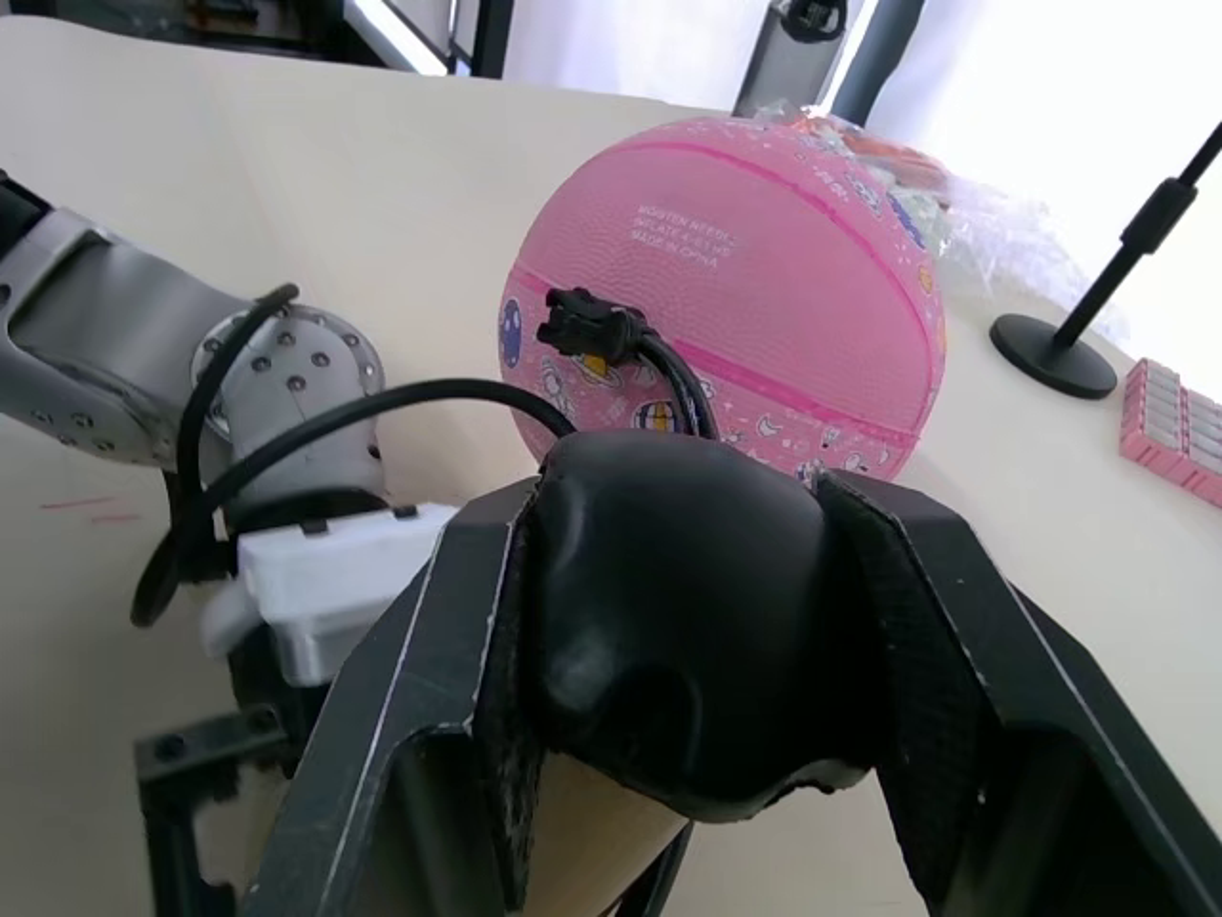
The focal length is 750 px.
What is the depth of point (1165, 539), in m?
0.454
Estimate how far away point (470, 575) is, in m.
0.068
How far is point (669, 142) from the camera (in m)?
0.272
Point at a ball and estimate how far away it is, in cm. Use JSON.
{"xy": [757, 247], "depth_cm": 24.5}
